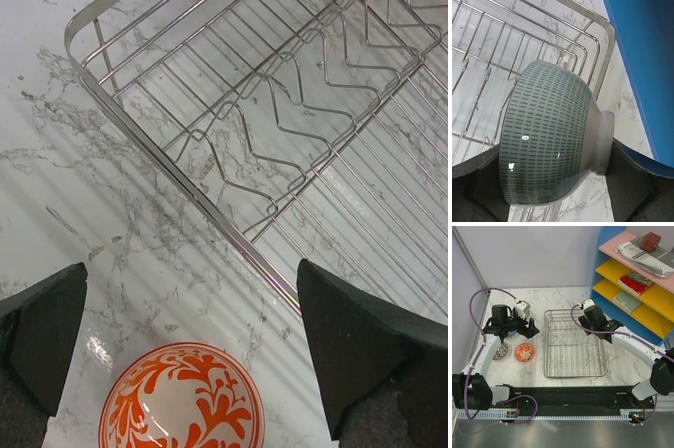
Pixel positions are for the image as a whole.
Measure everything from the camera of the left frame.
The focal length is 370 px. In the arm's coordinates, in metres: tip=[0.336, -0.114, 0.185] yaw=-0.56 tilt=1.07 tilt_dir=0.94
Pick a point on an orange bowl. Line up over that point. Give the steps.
Orange bowl: at (182, 401)
Where the gripper would land: (169, 284)
Gap right in the picture: about 0.011 m
Gap up in the picture: about -0.095 m
Picture right, in the arm's axes = (cos(yaw), sin(yaw)) = (cos(-0.56), sin(-0.56)) = (0.847, -0.531)
Picture up, in the arm's axes = (-sin(yaw), cos(yaw)) = (0.531, 0.847)
Move = gap right * picture right + gap up * picture up = 0.011 * (0.847, -0.531) + (-0.095) * (0.531, 0.847) = (-0.041, -0.086) m
New position = tip + move = (0.336, -0.114) + (-0.041, -0.086) = (0.295, -0.200) m
Length of the move = sqrt((-0.041)^2 + (-0.086)^2) = 0.095 m
Lined up already (within 0.02 m)? 0.095 >= 0.02, so no
